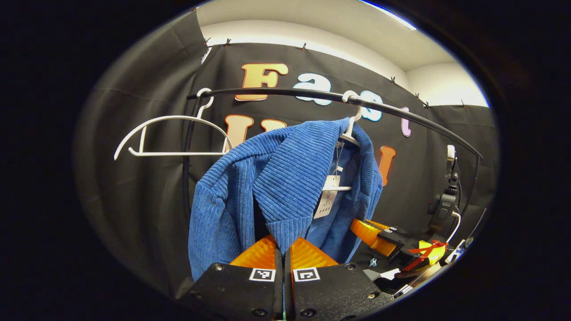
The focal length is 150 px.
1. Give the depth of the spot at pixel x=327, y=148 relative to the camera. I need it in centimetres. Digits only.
14.6
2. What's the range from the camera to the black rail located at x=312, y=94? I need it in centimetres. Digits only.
21.9
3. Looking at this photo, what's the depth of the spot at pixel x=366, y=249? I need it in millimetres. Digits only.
857
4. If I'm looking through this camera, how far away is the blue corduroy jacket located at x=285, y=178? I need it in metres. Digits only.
0.130
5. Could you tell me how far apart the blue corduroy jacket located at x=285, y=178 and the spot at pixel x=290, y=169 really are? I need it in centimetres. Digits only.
1.2
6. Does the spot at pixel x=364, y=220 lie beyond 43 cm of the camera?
no
